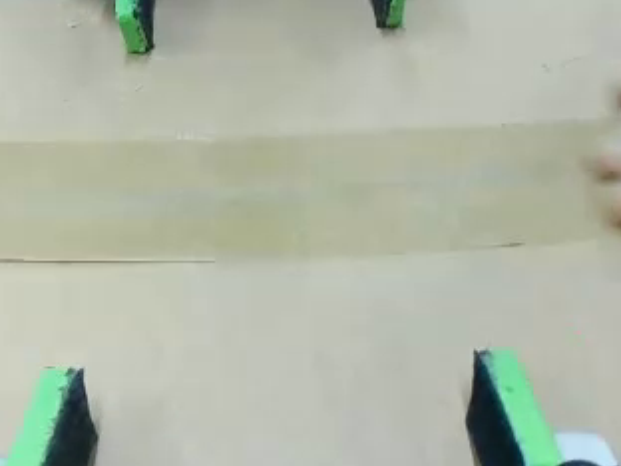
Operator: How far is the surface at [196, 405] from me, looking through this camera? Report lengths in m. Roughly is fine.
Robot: approx. 0.15 metres
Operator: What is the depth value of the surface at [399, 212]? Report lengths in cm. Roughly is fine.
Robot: approx. 20 centimetres
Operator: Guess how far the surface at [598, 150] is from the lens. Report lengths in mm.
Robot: approx. 213 millimetres
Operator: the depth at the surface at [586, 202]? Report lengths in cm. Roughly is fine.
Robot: approx. 20 centimetres
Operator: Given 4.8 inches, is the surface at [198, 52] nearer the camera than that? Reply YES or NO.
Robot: NO
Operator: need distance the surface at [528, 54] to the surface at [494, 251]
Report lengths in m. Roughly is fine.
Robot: approx. 0.10 metres
